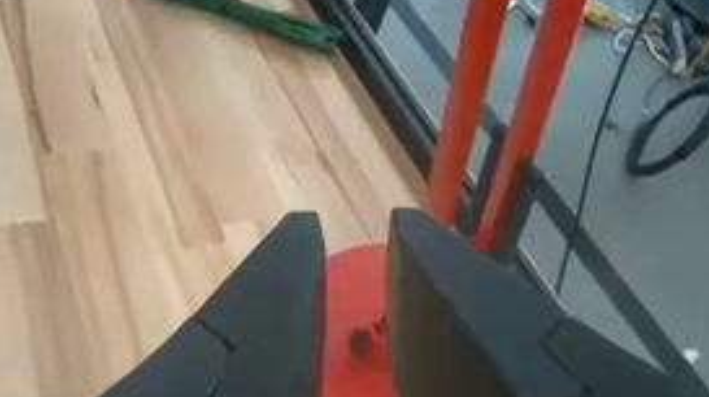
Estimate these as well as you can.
| estimated depth of the point at (55, 24) | 57 cm |
| depth to the point at (125, 164) | 51 cm |
| the point at (362, 76) depth from viewpoint | 64 cm |
| the point at (580, 144) camera distance | 221 cm |
| closer one (the point at (307, 11), the point at (149, 219)) | the point at (149, 219) |
| depth at the point at (151, 338) | 43 cm |
